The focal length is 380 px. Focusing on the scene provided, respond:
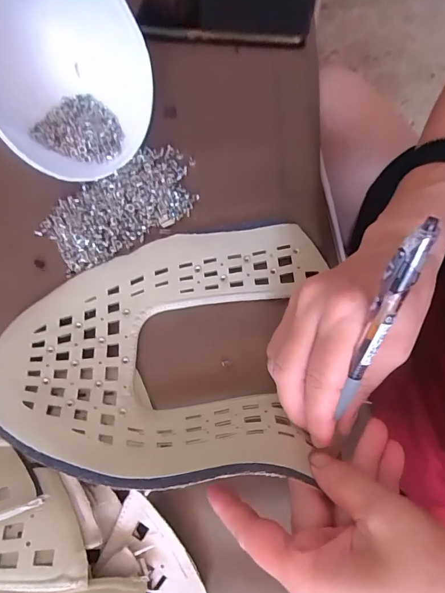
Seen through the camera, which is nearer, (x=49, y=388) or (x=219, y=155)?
(x=49, y=388)

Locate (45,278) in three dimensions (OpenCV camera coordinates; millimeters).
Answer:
(-135, -5, 316)

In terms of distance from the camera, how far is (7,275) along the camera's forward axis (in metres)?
0.32

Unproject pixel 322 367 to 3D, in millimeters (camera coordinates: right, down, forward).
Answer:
(53, 41, 189)

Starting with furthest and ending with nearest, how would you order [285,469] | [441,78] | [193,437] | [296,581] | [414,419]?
[441,78] > [414,419] > [193,437] > [285,469] > [296,581]

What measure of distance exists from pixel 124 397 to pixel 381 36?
5.242 ft

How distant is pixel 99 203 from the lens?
32.9 cm

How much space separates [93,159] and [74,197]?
36 millimetres

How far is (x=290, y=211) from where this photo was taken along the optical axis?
0.31 meters

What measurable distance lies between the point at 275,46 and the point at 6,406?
380mm

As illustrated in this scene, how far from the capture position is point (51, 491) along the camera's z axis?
0.21 metres

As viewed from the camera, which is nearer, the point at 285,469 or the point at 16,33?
the point at 285,469

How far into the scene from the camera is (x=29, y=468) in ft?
0.71

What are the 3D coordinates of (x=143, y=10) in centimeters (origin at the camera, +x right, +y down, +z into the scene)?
(-6.8, -25.1, 42.9)

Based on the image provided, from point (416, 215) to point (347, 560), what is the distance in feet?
0.66

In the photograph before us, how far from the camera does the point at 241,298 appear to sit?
280 mm

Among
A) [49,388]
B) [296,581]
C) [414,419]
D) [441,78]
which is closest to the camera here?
[296,581]

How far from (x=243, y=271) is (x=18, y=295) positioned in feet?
0.58

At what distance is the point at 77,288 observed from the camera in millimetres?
295

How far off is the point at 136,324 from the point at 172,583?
0.559ft

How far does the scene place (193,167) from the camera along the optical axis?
34.8 cm

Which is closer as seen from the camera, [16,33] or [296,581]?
[296,581]

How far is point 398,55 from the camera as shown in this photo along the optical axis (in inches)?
54.09
